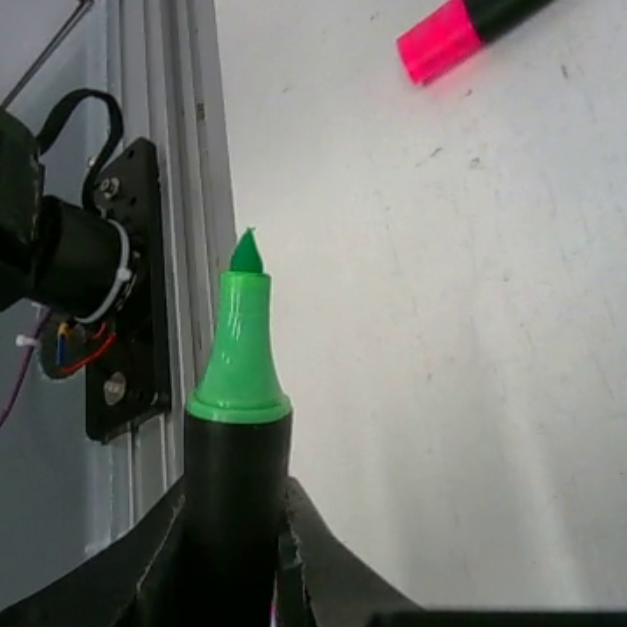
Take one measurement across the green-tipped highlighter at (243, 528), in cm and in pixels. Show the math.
Actual span ≈ 1.5 cm
Opposite edges: (187, 525), (278, 530)
Span in pixels = sqrt((278 - 187)^2 + (530 - 525)^2) = 91 px
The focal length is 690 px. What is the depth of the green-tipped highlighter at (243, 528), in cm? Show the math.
Distance from the camera = focal length * actual span / span in pixels = 690 * 1.5 / 91 = 11.4 cm
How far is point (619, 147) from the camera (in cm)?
23.6
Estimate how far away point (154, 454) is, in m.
0.381
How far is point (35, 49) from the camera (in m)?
0.619
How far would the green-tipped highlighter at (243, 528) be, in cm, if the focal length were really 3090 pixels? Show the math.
Distance from the camera = focal length * actual span / span in pixels = 3090 * 1.5 / 91 = 50.9 cm
